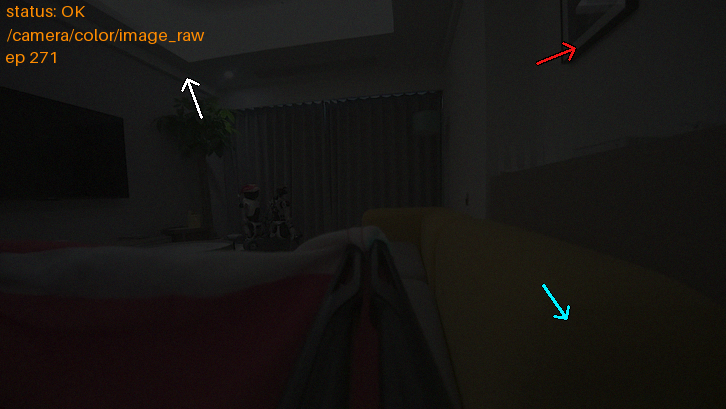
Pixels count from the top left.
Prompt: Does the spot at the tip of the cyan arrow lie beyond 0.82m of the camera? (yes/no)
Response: no

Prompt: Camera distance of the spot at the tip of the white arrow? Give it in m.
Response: about 3.28m

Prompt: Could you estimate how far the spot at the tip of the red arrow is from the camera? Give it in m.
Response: about 1.09m

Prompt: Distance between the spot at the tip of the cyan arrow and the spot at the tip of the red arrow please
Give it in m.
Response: about 1.26m

